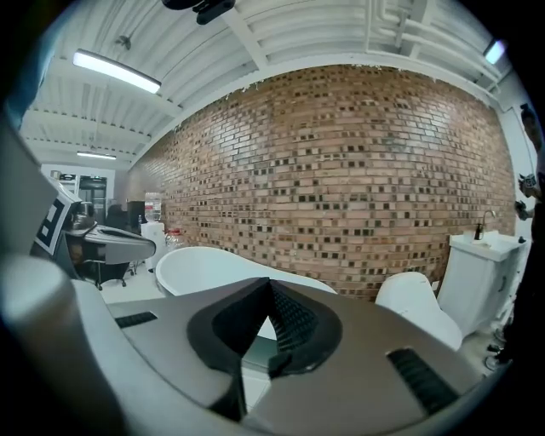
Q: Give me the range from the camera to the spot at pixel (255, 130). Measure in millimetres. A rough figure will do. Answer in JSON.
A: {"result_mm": 1093}
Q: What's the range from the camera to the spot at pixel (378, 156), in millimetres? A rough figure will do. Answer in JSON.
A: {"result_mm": 731}
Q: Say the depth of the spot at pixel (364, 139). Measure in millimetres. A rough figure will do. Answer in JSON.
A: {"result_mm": 760}
